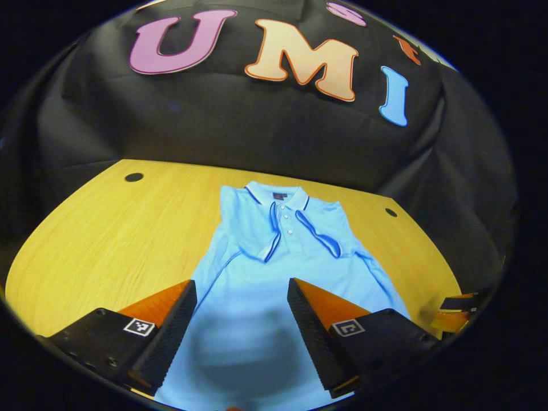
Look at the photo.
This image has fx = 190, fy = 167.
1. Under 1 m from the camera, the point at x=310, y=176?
Yes
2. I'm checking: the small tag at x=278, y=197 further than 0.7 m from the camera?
No
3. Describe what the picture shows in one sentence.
A fisheye view past two gripper fingers shows a light blue polo shirt with its sleeves folded inward on a yellowish wooden table, with colourful letters on a black backdrop behind it.
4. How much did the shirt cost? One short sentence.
I can't tell the price from the photo.
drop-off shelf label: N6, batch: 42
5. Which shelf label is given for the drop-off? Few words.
Shelf label N6
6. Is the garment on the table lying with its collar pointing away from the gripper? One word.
Yes
